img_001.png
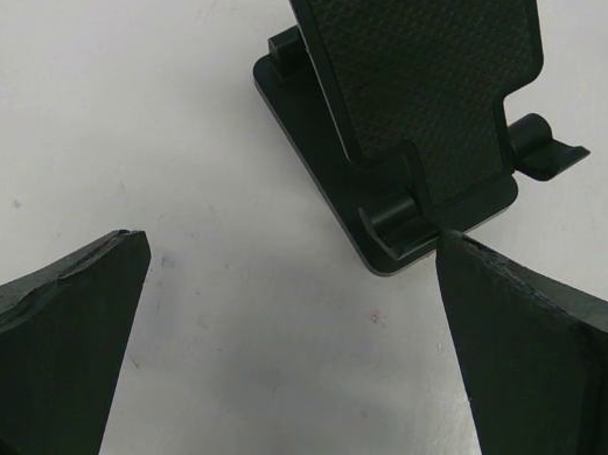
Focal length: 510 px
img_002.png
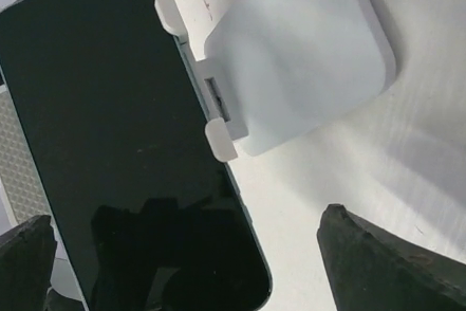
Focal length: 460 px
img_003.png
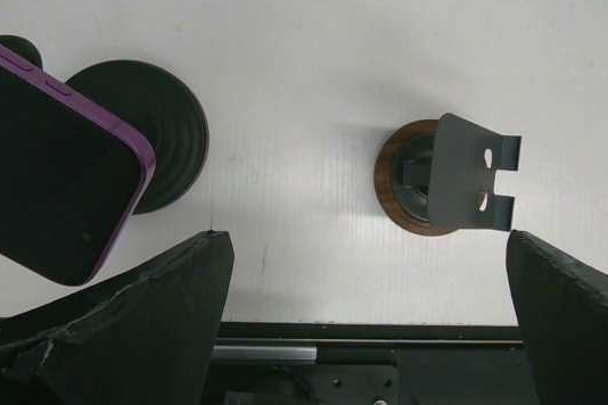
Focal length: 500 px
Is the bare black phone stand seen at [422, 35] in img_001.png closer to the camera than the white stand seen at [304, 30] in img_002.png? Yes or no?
Yes.
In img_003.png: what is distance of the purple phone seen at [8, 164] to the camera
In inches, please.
Around 5.9in.
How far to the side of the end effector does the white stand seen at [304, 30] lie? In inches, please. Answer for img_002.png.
Right: 1.7in.
